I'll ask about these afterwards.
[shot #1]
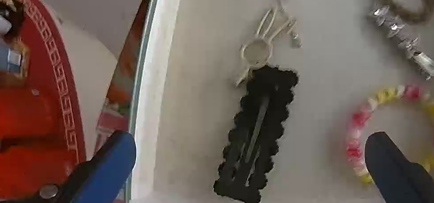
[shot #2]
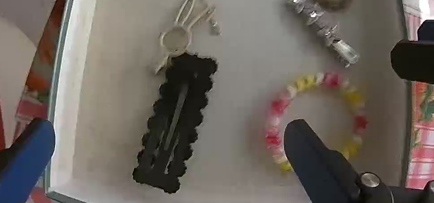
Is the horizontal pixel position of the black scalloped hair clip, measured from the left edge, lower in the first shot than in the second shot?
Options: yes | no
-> no
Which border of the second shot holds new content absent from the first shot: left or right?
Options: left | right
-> right
